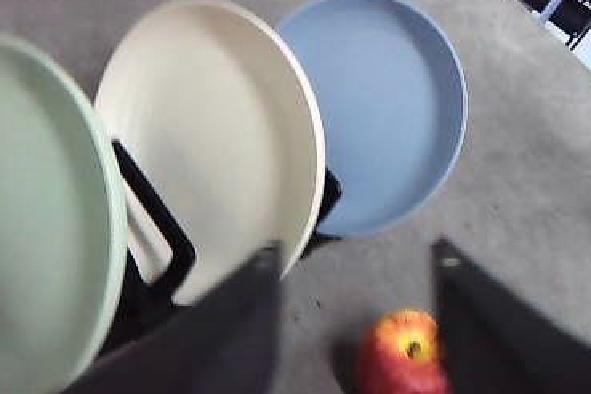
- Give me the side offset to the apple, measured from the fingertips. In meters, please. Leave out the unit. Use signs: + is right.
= 0.029
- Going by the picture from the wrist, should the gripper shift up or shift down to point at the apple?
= down
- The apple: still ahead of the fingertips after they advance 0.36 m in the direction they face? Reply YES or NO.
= NO.
